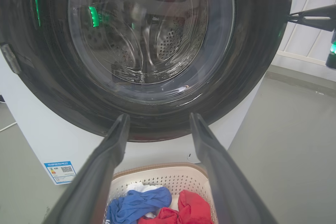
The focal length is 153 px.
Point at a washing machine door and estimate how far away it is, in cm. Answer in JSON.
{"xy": [62, 93], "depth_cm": 27.8}
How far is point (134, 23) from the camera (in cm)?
31.3
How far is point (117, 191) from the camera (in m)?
0.410
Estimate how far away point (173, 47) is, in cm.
36.8
